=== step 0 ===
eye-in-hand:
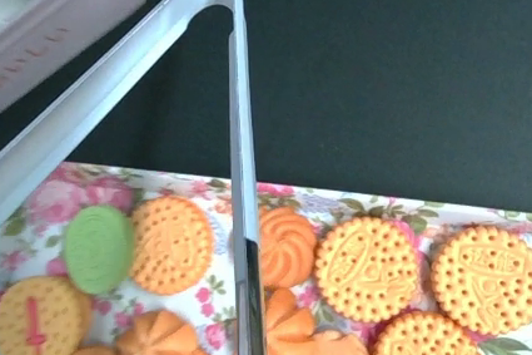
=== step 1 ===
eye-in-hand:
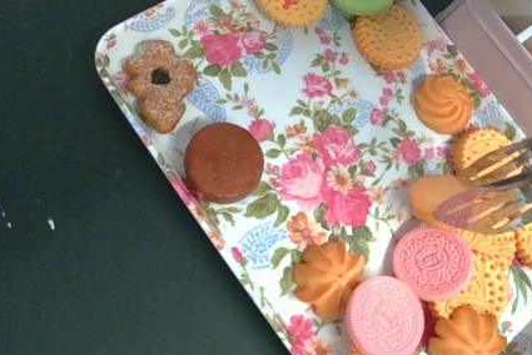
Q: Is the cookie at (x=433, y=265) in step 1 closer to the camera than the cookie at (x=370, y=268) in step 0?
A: No.
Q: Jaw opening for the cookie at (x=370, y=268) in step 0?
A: Roughly 4.8 cm.
